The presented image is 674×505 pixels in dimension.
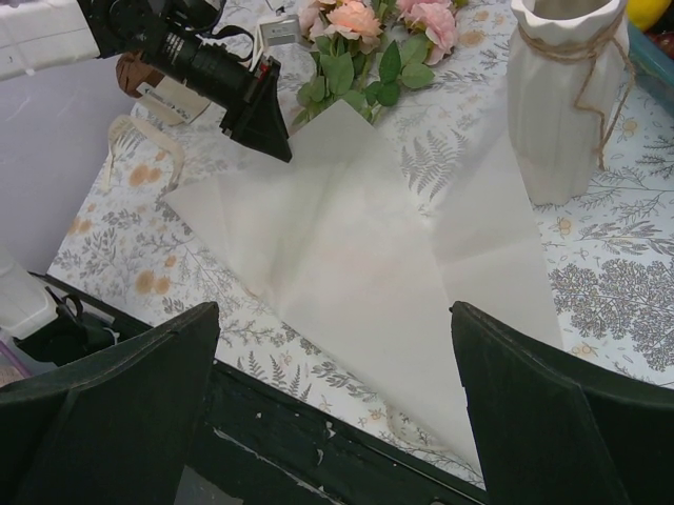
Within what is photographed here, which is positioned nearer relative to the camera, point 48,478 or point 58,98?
point 48,478

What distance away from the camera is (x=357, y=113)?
0.576m

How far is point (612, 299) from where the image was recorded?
0.394 meters

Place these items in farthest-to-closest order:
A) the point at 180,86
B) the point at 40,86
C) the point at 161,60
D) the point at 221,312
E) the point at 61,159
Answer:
the point at 61,159
the point at 40,86
the point at 180,86
the point at 221,312
the point at 161,60

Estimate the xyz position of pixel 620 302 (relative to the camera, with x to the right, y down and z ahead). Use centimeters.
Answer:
(27.0, 4.3, 39.0)

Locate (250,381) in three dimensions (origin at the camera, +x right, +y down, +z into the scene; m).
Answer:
(-0.110, 0.157, 0.522)

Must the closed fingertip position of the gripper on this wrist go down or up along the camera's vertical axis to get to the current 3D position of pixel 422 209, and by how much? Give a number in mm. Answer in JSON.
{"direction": "up", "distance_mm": 77}

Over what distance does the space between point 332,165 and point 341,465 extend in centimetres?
37.9

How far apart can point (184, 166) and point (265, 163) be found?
16.9cm

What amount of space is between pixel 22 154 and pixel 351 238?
63.6 centimetres

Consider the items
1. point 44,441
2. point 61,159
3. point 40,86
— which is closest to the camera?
point 44,441

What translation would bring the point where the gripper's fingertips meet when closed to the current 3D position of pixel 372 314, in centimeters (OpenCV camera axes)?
(4.2, 4.7, 33.6)

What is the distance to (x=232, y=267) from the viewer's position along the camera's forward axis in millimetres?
591

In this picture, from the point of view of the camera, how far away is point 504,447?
0.329 ft

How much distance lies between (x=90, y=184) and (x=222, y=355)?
538mm

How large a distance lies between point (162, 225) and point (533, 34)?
594mm

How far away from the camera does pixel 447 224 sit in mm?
485

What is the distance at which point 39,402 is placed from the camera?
0.199ft

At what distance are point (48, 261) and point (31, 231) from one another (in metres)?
0.069

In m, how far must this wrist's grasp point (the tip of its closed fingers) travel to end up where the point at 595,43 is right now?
0.247

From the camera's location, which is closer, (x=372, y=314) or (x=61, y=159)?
(x=372, y=314)

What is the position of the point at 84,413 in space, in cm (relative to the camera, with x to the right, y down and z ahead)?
(-4.4, 2.7, 7.1)

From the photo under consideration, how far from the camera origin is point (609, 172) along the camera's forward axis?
43.2cm

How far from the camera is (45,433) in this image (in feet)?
0.202

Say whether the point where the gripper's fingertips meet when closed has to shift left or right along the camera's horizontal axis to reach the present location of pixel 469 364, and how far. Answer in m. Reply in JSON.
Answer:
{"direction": "right", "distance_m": 0.042}

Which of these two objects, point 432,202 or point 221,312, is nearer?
point 432,202

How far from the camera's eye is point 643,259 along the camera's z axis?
1.294 ft
